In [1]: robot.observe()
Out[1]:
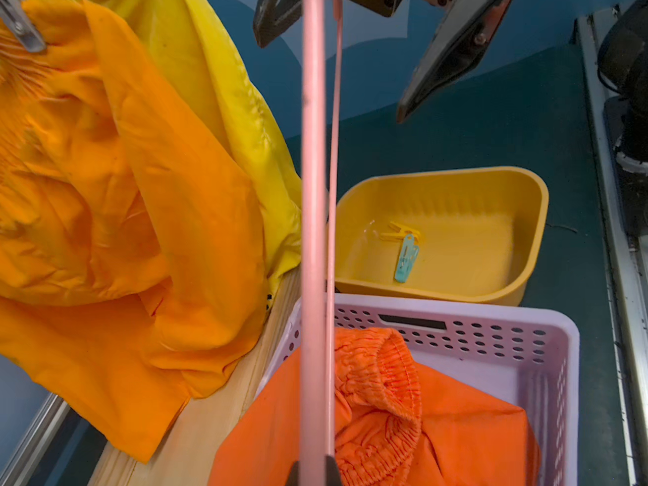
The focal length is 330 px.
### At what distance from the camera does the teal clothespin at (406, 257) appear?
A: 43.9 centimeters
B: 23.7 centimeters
A

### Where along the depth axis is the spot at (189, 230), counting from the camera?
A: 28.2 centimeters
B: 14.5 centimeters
A

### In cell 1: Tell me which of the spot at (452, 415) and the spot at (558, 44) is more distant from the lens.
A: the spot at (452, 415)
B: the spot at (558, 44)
B

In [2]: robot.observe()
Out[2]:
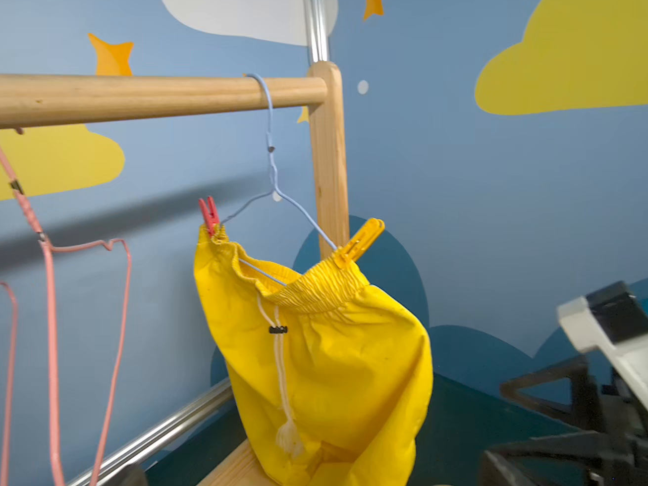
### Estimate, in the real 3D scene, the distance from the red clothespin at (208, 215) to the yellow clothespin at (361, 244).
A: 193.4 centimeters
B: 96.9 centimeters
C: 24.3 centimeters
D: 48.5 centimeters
C

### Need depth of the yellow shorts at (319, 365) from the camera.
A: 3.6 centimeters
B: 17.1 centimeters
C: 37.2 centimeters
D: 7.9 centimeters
C

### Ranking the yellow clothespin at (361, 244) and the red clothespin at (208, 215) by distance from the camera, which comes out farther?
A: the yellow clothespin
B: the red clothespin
B

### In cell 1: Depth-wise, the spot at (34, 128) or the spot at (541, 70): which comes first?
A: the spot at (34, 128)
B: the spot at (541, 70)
A

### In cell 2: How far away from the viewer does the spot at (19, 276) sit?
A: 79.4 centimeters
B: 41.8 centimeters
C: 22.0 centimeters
B

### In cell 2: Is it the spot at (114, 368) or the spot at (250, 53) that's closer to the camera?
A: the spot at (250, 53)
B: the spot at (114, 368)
B

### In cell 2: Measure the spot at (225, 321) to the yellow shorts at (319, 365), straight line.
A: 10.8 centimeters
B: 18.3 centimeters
B

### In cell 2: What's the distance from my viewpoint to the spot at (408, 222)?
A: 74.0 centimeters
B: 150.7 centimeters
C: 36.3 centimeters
A

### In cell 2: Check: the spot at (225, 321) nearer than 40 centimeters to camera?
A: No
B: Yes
A

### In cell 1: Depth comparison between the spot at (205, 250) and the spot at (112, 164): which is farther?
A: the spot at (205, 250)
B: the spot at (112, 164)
A

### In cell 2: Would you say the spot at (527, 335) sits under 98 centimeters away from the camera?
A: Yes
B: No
A

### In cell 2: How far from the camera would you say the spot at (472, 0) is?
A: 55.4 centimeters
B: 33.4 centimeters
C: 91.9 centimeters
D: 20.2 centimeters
A

